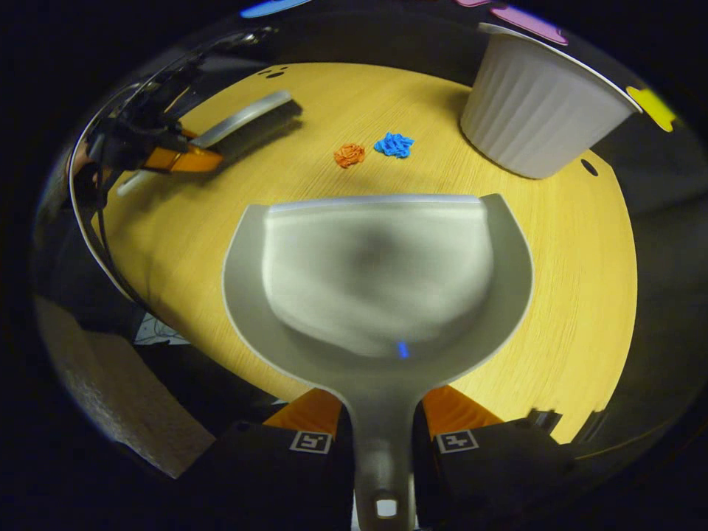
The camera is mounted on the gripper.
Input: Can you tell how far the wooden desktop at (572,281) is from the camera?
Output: The range from the camera to the wooden desktop at (572,281) is 8.0 inches.
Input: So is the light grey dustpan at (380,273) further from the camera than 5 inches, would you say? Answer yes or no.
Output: Yes
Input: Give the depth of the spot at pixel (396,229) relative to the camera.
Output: From where the picture was taken, the spot at pixel (396,229) is about 7.1 inches away.
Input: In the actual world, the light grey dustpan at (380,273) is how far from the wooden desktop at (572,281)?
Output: In the real scene, the light grey dustpan at (380,273) and the wooden desktop at (572,281) are separated by 10.1 inches, point to point.
